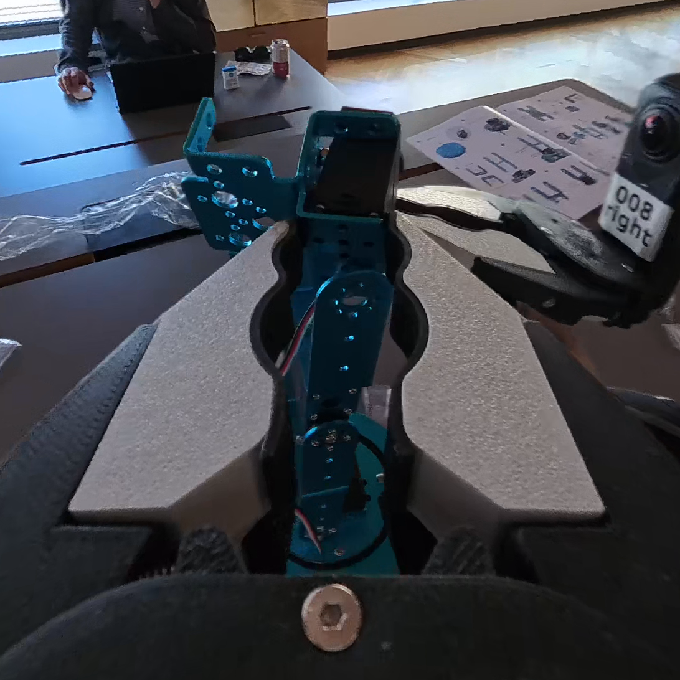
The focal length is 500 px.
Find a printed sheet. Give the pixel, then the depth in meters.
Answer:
(513,149), 0.740 meters

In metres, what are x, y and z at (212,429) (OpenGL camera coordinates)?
(-0.019, -0.012, -0.077)

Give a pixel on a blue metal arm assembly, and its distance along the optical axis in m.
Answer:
(349, 323), 0.163 m

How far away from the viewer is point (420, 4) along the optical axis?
11.288ft

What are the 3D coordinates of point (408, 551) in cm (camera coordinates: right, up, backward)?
(4.0, -11.7, -31.0)

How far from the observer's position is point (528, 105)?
2.786 ft

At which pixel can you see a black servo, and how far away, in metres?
(358,175), 0.136 metres

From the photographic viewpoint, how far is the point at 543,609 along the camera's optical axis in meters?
0.055

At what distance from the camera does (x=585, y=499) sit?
0.222 feet

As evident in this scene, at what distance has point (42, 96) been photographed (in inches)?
63.92

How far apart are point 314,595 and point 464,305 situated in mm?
60

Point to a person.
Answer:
[137,32]

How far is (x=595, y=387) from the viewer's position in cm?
8.2

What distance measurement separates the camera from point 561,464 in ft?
0.235

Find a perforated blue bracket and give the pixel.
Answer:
(228, 193)

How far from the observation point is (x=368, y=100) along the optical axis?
3080mm
